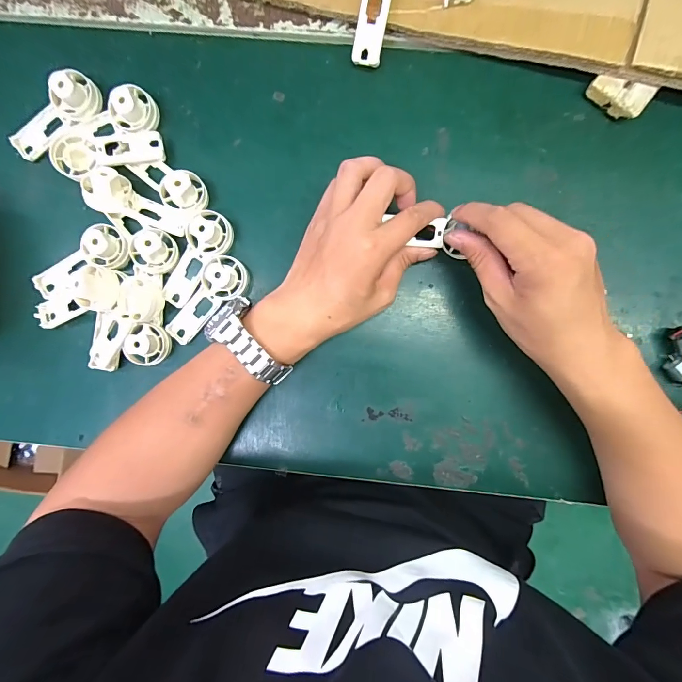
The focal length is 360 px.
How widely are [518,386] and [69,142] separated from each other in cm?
46.4

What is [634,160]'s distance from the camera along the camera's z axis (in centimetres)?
32.3

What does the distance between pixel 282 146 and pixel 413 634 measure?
1.333 ft

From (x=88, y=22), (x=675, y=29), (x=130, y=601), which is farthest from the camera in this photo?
(x=88, y=22)

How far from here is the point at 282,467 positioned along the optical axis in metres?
0.351

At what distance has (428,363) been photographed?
1.123 feet

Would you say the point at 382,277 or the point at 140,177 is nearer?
the point at 382,277

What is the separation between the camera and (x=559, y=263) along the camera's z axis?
23.4cm

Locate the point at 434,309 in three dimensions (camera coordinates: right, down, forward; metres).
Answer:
(0.087, -0.029, 0.339)

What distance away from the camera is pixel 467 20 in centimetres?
31.3

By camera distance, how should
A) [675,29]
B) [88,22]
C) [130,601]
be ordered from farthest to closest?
[88,22] → [675,29] → [130,601]

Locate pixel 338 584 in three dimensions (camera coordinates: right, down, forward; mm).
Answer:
(-2, 185, 271)

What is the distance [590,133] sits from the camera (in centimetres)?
32.9

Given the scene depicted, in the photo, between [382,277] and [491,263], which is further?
[382,277]

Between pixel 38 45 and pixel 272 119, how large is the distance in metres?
0.235

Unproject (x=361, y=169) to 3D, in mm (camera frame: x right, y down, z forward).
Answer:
(16, -127, 273)

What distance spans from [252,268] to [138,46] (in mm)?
229

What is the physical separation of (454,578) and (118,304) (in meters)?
0.368

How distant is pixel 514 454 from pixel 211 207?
36.7cm

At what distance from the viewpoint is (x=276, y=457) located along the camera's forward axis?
35.0 centimetres

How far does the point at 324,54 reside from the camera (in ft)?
1.094

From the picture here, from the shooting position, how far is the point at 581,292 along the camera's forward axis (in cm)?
24.3
